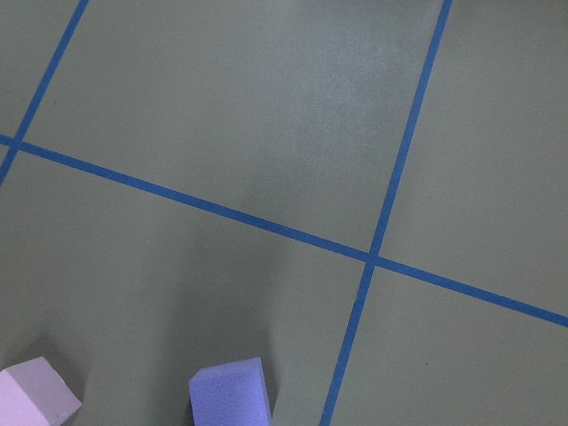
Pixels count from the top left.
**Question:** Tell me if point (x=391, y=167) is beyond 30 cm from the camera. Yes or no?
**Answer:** Yes

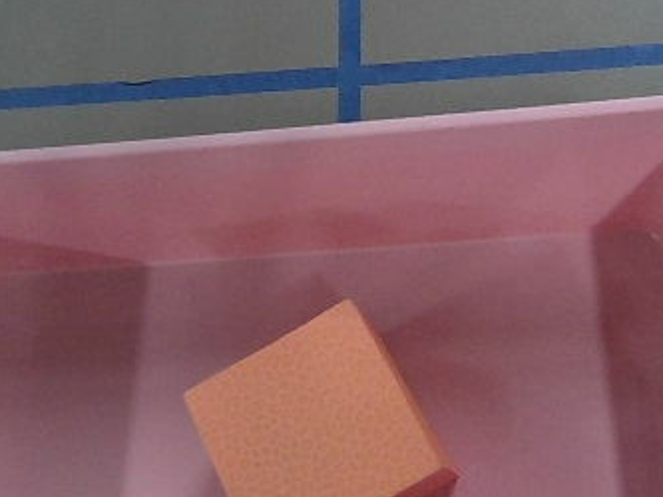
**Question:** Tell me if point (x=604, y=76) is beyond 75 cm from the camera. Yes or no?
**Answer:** No

